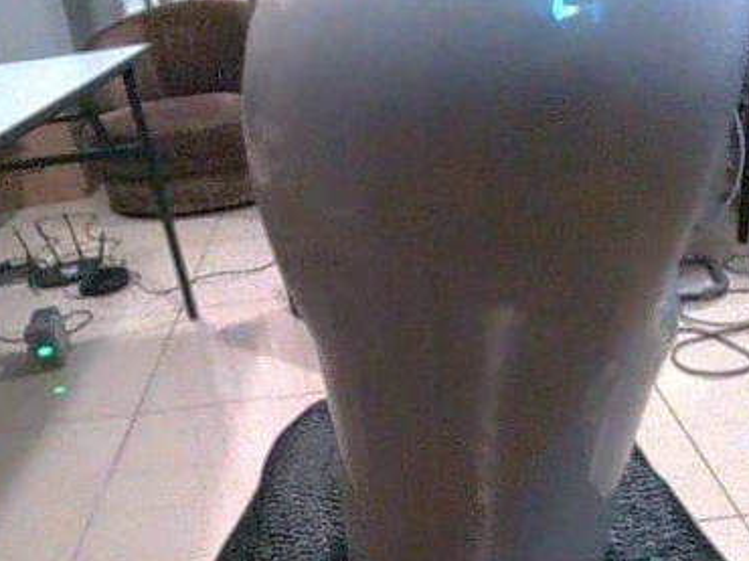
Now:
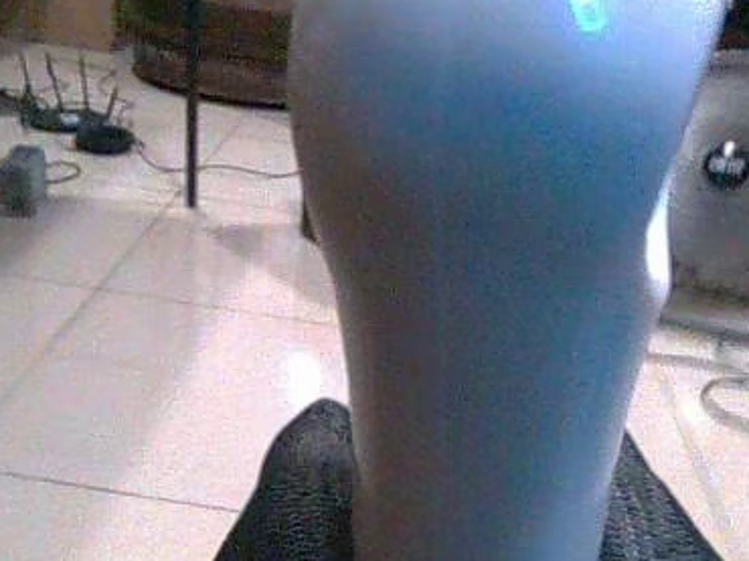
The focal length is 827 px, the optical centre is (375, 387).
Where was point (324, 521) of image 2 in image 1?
on the gripper
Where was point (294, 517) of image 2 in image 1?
on the gripper
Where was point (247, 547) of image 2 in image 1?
on the gripper
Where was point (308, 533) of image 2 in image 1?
on the gripper
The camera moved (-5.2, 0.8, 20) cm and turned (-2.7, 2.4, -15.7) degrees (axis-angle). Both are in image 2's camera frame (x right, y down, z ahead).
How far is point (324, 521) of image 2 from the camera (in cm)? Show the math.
Same point in image 1: it moves with the camera, so can't triangulate
Depth ≈ 6.6 cm
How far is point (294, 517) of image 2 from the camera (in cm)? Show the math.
Same point in image 1: it moves with the camera, so can't triangulate
Depth ≈ 6.6 cm
